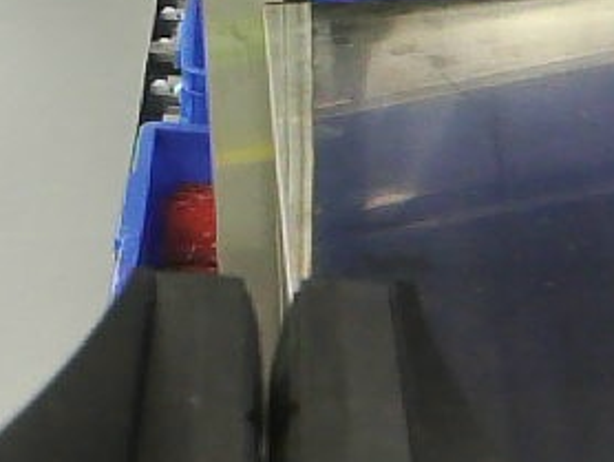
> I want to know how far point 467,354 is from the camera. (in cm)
33.0 centimetres
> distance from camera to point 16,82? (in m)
2.044 metres
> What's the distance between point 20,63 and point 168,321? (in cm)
213.6 centimetres
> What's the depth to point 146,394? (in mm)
93 millimetres
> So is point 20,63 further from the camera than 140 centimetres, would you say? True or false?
true
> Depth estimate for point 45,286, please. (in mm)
1564 millimetres
